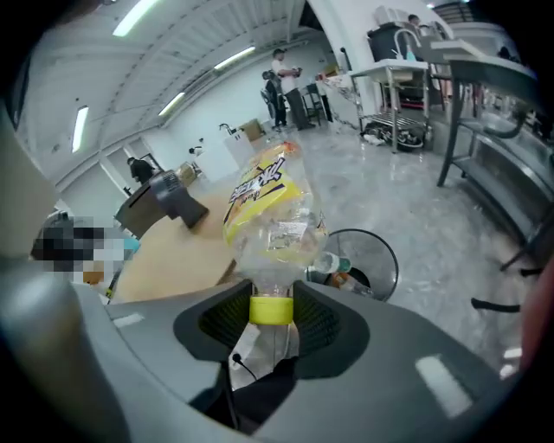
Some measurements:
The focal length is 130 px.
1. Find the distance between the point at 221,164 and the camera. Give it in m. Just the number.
2.0
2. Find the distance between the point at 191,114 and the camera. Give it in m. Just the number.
3.5
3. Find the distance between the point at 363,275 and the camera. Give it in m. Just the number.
0.5
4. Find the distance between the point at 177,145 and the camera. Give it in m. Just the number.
4.1
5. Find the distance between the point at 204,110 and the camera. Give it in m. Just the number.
3.4
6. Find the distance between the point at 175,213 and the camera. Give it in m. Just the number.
0.3
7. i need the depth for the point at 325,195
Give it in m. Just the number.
0.9
